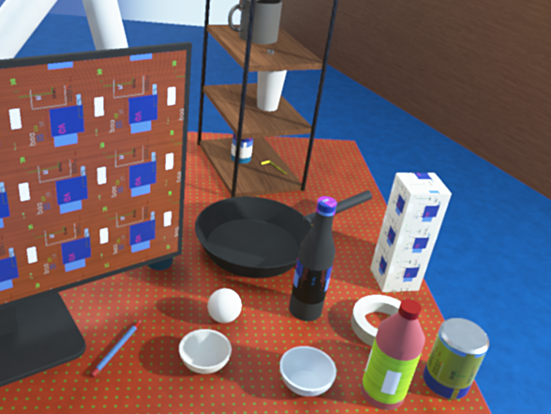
Operator: So how far away from us is the bowl located at x=307, y=371 in this picture?
Robot: Maybe 37.1in.
Operator: What is the distance between the camera and the pan located at x=258, y=234?
Robot: Roughly 48.5in from the viewpoint.
Operator: What's the depth to the box located at x=409, y=231?
Robot: About 41.7in.
Operator: Would you say the point at x=220, y=146 sits under 100in away from the camera? Return a boolean.
Robot: true
Operator: I'm checking: the point at x=134, y=124 further than 16in from the camera? Return a boolean.
Robot: true
Operator: What's the camera's distance to the bottle located at x=314, y=265?
Robot: I'd estimate 38.3in.
